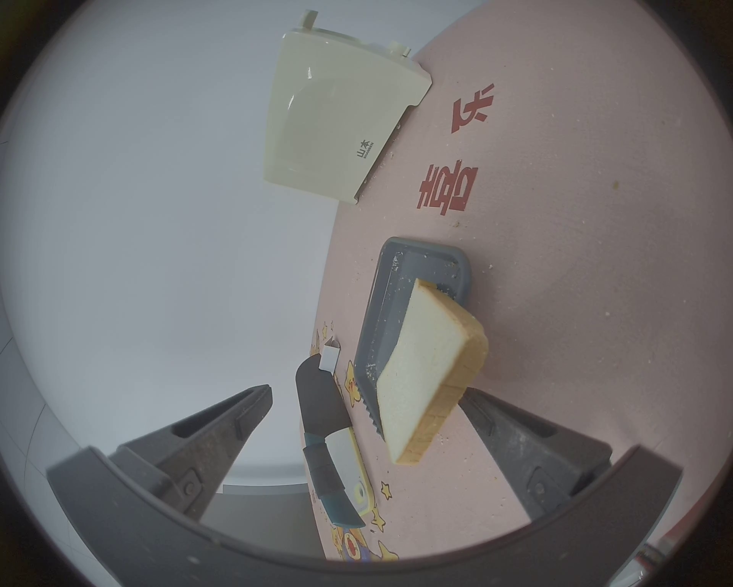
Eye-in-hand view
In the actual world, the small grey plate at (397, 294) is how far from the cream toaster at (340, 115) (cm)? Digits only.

20.9

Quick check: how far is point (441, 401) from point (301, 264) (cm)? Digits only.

47.1

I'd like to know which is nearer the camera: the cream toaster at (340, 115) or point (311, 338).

cream toaster at (340, 115)

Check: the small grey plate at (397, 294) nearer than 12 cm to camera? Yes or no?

No.

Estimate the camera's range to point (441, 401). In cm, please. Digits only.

7.6

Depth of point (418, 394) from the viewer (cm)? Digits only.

8.9

